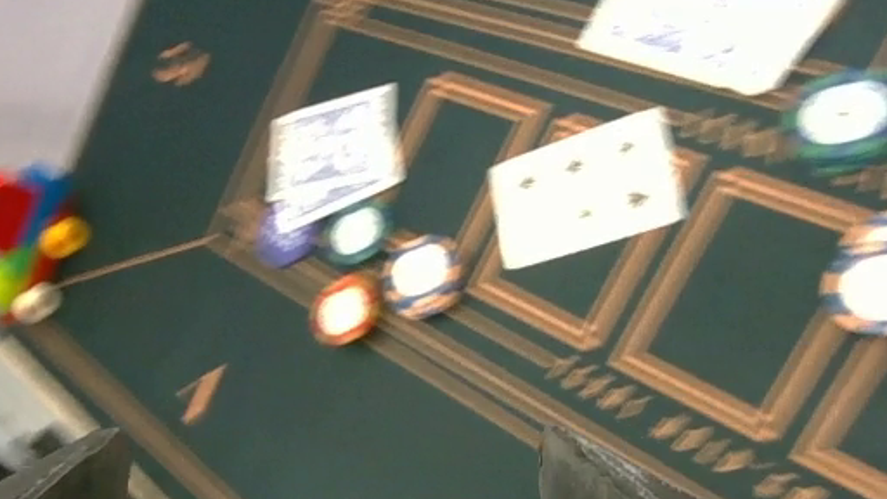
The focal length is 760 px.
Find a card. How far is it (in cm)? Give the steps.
Position in the image: (584, 193)
Edges: (493, 216), (675, 162)
Apparent size = √((675 - 493)² + (216 - 162)²) = 190 px
Physical size ≈ 9.7 cm
Depth = focal length × physical size / apparent size = 760 × 9.7 / 190 = 38.8 cm
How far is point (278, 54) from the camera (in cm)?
54.8
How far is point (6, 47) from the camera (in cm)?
65.8
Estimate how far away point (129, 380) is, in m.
0.597
